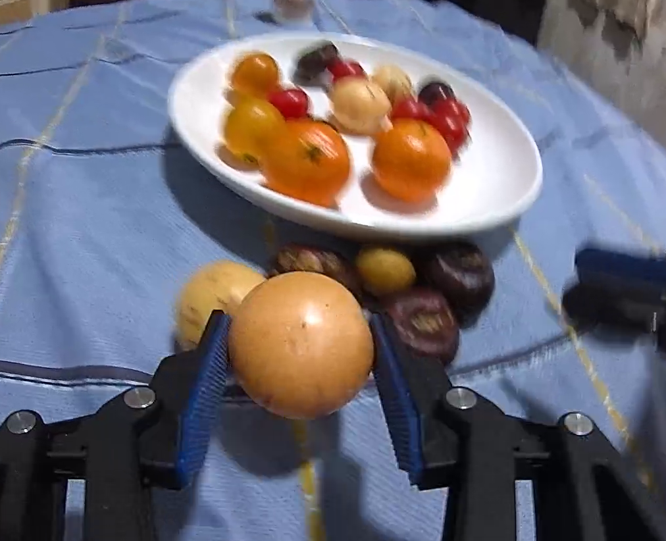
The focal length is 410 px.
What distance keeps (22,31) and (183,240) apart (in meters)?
0.493

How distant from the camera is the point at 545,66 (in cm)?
50.5

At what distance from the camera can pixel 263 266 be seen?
0.197m

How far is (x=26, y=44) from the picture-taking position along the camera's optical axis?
339 mm

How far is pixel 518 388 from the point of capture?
0.174m

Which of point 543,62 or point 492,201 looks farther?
point 543,62

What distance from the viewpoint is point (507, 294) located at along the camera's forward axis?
0.697ft

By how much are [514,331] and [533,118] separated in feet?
0.887

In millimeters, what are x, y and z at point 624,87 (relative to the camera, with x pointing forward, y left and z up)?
(1181, -1188, 672)

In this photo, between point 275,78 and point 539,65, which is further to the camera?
point 539,65

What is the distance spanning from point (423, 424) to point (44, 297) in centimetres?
17.2

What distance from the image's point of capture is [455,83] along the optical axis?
12.69 inches

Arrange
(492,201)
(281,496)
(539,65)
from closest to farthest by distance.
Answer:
(281,496) → (492,201) → (539,65)

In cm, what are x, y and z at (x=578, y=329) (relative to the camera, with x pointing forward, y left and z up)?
(20.2, -14.2, -3.8)

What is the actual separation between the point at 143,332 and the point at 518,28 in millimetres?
1832

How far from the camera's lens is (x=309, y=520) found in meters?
0.125

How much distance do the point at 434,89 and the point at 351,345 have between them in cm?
26.4

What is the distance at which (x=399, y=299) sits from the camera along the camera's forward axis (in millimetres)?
173

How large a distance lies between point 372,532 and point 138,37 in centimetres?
50.2

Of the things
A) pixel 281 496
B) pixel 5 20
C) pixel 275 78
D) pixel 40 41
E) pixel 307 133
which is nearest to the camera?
pixel 281 496

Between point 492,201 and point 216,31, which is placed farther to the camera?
point 216,31

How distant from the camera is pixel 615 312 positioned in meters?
0.124

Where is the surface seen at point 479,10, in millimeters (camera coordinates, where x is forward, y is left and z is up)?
(1268, -600, 984)
